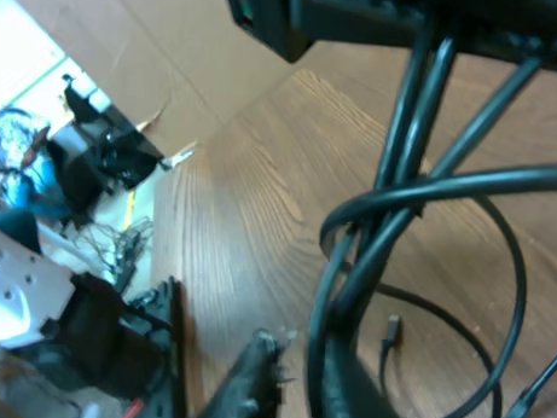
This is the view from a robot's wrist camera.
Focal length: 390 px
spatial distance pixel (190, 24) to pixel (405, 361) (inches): 29.1
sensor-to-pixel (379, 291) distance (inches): 14.4
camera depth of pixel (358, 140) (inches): 21.9
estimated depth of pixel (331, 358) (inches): 3.1
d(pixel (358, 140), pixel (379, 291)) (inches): 10.2
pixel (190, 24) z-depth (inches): 31.1
